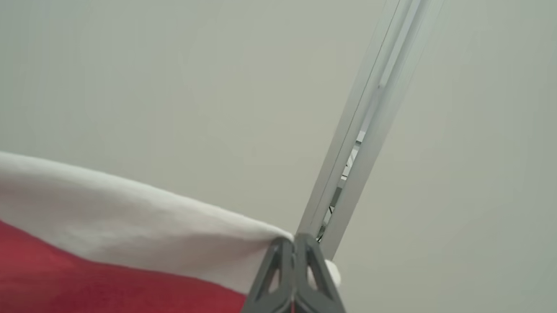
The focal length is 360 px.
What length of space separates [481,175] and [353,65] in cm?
23.5

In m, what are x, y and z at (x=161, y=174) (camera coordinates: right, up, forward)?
(-0.212, -0.033, 0.653)

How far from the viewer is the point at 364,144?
1.721 feet

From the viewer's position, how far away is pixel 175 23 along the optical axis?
614 millimetres

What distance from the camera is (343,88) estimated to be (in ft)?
1.735

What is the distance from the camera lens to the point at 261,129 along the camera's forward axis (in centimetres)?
58.8

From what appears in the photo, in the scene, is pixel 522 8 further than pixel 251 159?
No

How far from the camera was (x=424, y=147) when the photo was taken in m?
0.502

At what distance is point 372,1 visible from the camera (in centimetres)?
49.2

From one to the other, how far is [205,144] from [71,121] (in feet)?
0.941

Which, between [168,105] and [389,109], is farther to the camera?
[168,105]

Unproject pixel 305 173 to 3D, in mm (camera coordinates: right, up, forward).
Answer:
(44, -28, 573)

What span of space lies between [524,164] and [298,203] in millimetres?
325

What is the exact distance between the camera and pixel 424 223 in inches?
20.23

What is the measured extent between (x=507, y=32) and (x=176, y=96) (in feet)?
1.641

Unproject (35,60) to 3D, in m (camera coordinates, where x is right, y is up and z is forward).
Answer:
(-0.472, 0.186, 0.710)

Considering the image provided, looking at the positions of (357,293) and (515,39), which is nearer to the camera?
(515,39)

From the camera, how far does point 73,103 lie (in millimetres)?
694

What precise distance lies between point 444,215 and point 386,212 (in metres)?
0.082

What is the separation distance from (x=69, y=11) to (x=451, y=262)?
0.784 meters

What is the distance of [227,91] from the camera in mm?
600
